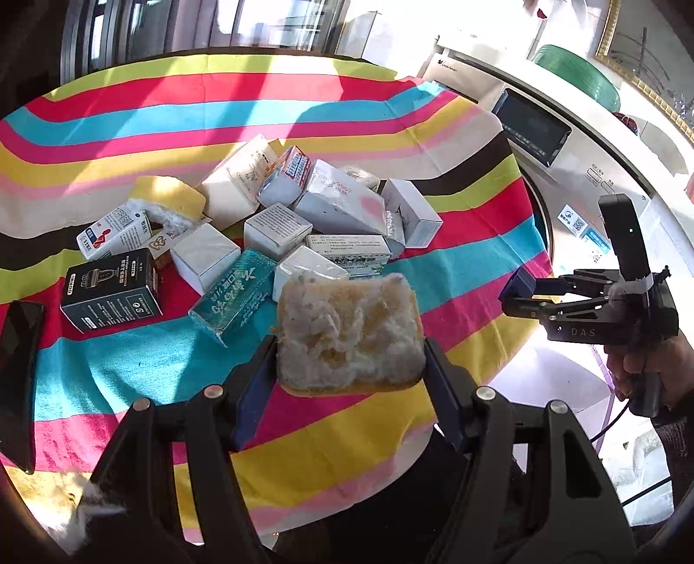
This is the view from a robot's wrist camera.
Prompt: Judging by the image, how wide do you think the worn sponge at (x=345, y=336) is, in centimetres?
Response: 6.0 centimetres.

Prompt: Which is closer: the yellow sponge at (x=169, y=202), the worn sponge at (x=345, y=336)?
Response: The worn sponge.

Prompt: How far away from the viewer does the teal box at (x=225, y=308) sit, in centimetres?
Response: 15.6 centimetres.

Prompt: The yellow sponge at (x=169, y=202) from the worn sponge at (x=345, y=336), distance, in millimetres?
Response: 173 millimetres.

